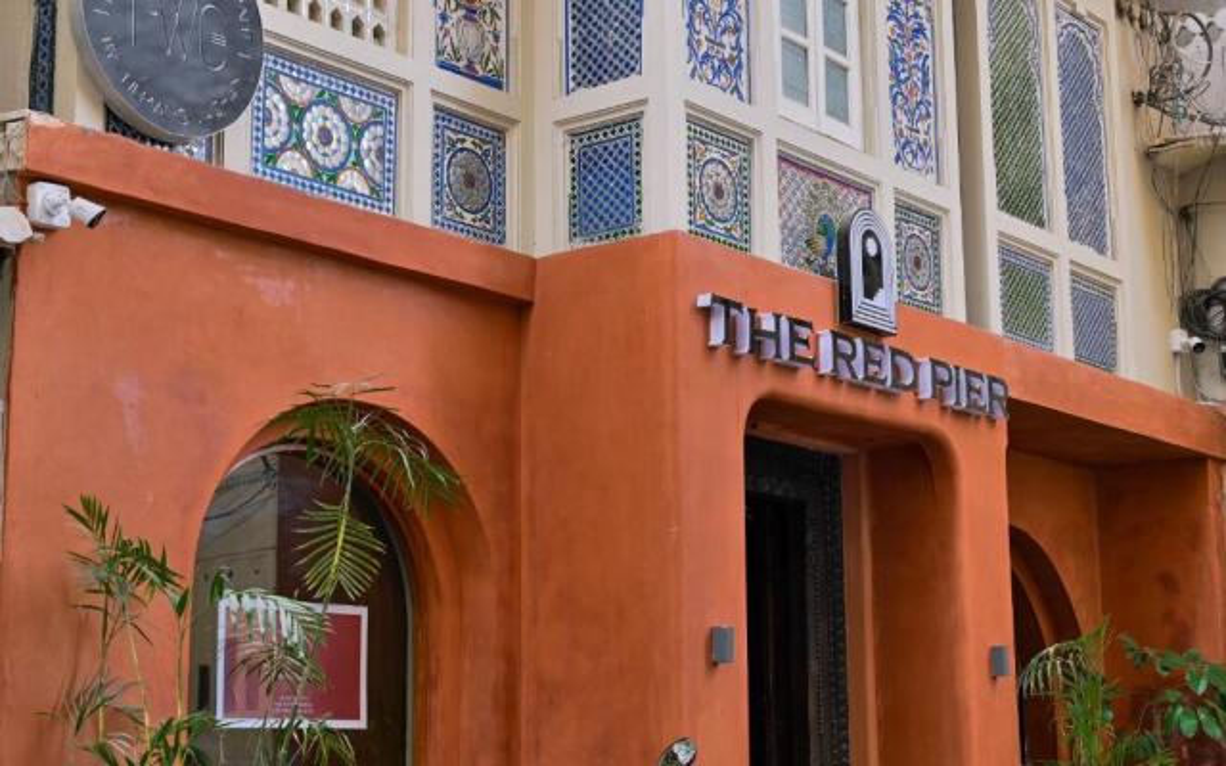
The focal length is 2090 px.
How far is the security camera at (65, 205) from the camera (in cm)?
738.3
